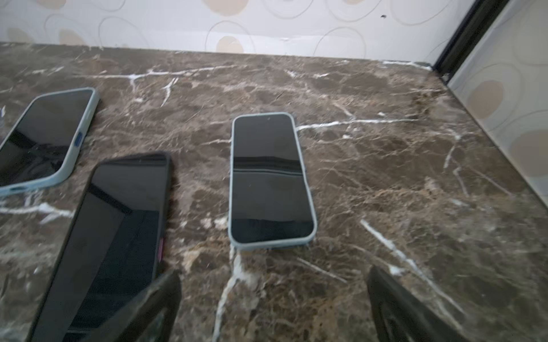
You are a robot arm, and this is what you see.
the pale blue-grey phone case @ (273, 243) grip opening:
7 centimeters
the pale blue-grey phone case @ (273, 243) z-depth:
15 centimeters
